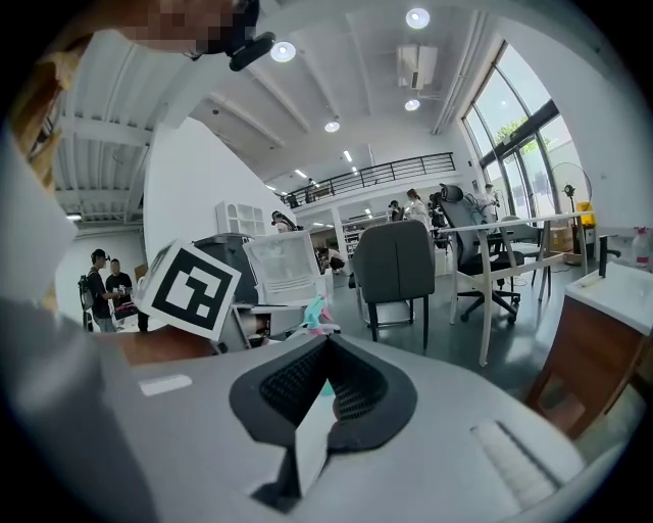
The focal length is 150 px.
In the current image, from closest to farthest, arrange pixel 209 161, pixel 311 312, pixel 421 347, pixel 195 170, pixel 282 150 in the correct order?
1. pixel 311 312
2. pixel 421 347
3. pixel 195 170
4. pixel 209 161
5. pixel 282 150

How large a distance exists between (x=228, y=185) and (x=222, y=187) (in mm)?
165

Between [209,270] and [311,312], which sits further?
[311,312]

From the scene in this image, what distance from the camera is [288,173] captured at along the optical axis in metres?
5.741

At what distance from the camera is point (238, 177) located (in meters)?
2.777

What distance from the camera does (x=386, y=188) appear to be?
4.602 metres

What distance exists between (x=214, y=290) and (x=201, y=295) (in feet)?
0.039

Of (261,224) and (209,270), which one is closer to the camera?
(209,270)

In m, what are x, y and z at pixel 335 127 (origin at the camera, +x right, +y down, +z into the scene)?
(0.211, -4.054, 3.822)

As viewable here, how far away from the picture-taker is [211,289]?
0.356 feet

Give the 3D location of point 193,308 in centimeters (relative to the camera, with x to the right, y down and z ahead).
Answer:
(-10.3, 3.7, 9.3)

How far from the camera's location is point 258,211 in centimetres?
299.4

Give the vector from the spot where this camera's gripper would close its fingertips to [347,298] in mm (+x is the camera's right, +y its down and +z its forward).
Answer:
(271, 474, 1967)

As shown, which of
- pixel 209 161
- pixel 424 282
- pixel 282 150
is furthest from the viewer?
pixel 282 150

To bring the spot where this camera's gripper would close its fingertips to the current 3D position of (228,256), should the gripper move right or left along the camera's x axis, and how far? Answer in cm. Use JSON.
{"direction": "left", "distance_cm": 77.8}

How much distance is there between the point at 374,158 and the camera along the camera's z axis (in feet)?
15.284

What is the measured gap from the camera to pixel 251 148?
5012mm

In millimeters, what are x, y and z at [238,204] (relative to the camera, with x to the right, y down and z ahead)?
(-1617, -1002, 2453)

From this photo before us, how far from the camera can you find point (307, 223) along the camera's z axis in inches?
257.87

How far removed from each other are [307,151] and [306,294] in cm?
614.0

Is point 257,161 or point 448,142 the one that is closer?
point 448,142

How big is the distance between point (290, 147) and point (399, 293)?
672.7cm

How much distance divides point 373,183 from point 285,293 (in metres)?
5.305

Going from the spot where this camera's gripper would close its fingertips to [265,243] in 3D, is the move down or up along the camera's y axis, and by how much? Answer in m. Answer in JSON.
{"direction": "up", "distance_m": 0.154}

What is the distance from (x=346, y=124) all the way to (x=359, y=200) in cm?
292.3

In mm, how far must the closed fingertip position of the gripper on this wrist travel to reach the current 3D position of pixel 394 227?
653

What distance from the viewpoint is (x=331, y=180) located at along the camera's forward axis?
5556 mm
